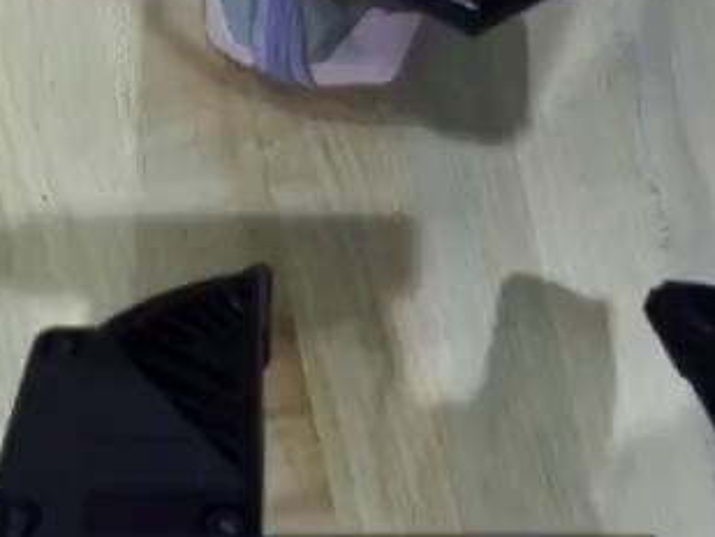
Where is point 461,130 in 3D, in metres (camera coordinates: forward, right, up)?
(0.310, 0.037, 0.050)

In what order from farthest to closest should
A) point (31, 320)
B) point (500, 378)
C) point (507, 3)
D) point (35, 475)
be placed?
1. point (500, 378)
2. point (31, 320)
3. point (507, 3)
4. point (35, 475)

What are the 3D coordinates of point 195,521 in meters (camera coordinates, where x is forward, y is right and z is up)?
(0.124, -0.024, -0.038)

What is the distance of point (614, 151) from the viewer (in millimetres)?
319

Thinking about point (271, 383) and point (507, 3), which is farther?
point (271, 383)

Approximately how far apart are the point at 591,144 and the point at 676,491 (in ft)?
0.42

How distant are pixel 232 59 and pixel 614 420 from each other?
0.615 feet

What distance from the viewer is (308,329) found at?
11.75 inches

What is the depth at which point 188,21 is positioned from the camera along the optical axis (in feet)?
0.97

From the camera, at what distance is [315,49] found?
0.859 ft

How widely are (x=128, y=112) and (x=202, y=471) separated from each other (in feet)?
0.63

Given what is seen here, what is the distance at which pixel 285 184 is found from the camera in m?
0.30

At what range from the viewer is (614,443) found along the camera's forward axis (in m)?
0.31

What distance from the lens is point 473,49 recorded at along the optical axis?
0.31 meters

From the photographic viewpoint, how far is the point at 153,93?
0.29m

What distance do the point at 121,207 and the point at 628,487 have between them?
0.21 meters

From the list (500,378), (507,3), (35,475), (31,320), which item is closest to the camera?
(35,475)

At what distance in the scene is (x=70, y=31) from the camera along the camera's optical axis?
0.952ft

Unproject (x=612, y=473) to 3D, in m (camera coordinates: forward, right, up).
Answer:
(0.313, 0.090, -0.073)

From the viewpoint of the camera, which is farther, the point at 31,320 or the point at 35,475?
the point at 31,320

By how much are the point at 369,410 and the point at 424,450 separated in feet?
0.08

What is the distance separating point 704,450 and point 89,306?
22.5 centimetres
